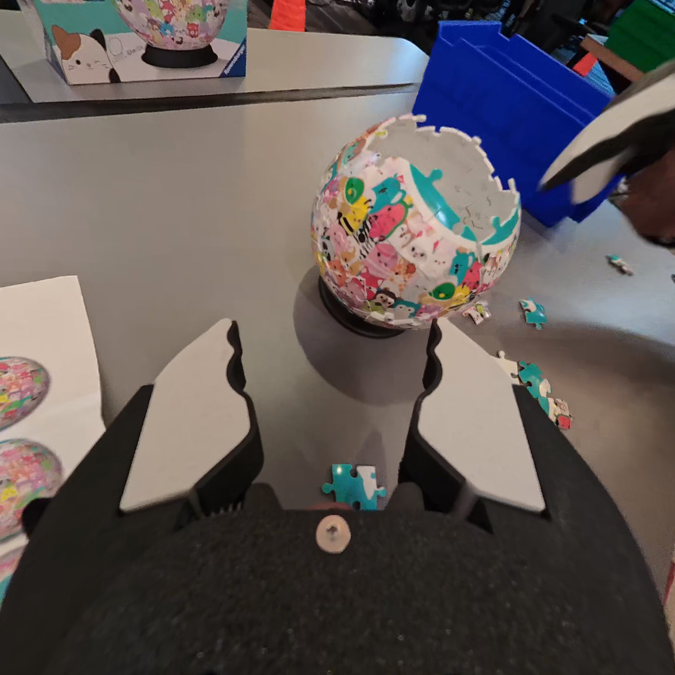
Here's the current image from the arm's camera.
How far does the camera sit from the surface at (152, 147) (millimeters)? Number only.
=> 258
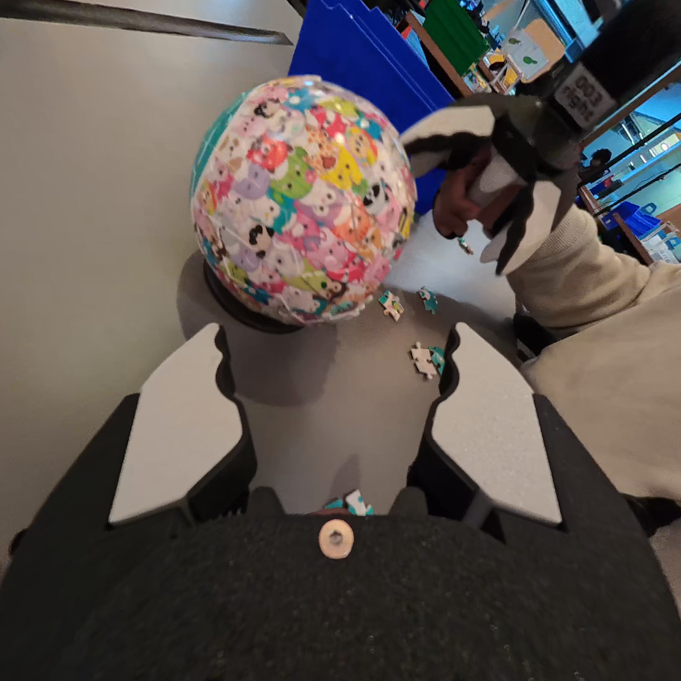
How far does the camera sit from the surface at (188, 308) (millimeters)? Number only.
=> 181
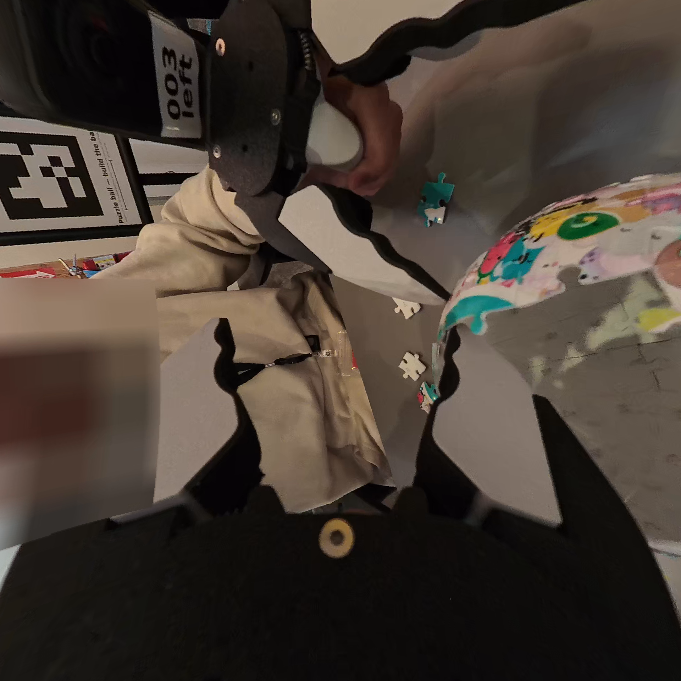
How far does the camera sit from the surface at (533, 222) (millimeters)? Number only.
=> 97
